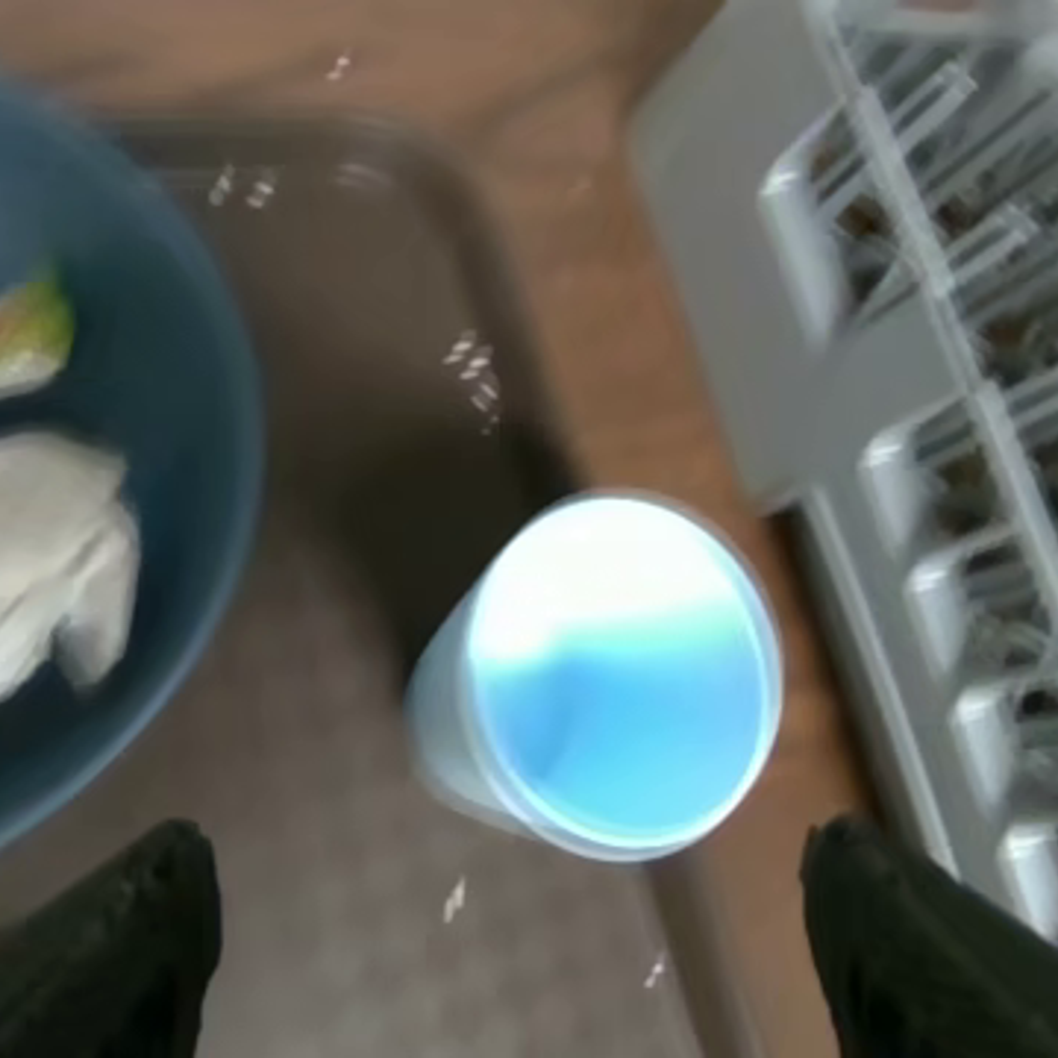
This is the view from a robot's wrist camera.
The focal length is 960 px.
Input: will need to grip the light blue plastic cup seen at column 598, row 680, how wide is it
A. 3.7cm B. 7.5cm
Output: B
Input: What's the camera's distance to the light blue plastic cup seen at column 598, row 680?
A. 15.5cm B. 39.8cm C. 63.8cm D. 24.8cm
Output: D
